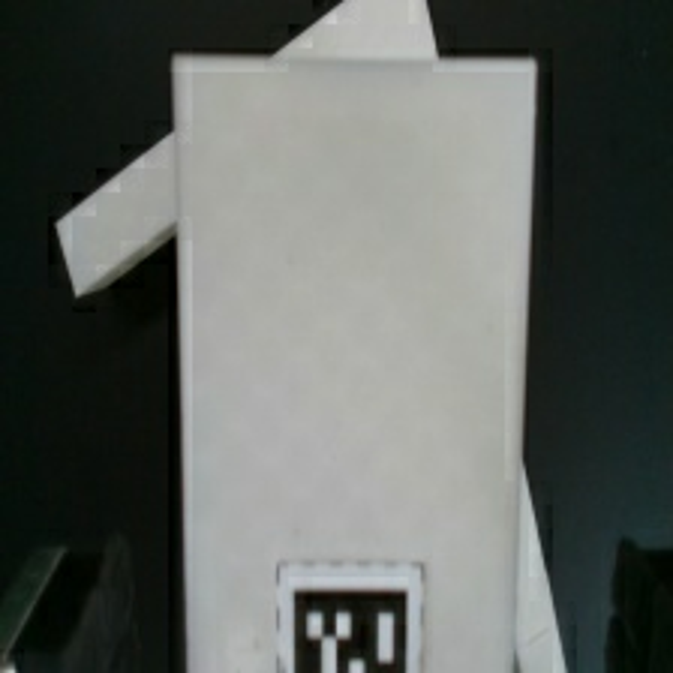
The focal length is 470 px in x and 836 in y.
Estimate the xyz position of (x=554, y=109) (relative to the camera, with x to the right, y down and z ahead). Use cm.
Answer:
(10.6, -6.2, 23.7)

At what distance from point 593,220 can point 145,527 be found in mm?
248

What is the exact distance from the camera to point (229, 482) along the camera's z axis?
78 millimetres

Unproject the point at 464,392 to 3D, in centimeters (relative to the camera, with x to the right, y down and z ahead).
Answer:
(2.0, 0.6, 7.8)

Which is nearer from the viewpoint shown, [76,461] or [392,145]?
[392,145]

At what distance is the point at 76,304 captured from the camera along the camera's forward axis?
242 millimetres

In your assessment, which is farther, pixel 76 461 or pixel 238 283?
pixel 76 461

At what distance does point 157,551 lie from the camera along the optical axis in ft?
0.831

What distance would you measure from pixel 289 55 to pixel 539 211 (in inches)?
5.20

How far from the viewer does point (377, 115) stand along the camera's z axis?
0.074m

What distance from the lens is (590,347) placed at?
246 mm

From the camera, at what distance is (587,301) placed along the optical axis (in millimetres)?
244

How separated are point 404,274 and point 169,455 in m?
0.204

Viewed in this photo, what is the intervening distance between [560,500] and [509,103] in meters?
0.212

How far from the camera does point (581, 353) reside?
9.70 inches

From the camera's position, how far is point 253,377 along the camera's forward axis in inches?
3.03

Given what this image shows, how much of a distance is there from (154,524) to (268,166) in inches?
8.29

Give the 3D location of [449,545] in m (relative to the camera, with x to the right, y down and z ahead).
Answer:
(0.018, 0.020, 0.080)

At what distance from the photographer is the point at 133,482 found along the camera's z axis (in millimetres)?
250

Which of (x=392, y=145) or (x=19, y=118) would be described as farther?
(x=19, y=118)

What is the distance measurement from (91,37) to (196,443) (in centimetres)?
20.5
